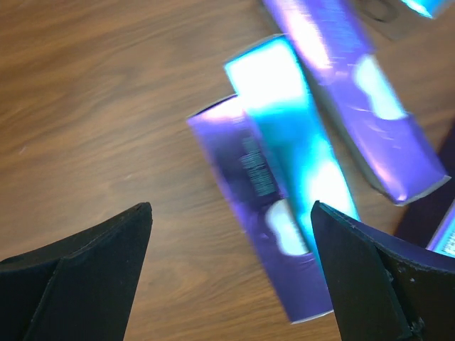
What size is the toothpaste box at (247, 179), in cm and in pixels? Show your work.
Real size ≈ 18.3 cm
Endpoints: (211, 105), (315, 317)
Size in pixels = √((315 − 211)² + (317 − 105)²) = 236 px
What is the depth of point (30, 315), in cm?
6.2
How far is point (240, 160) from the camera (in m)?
0.199
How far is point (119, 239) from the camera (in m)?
0.108
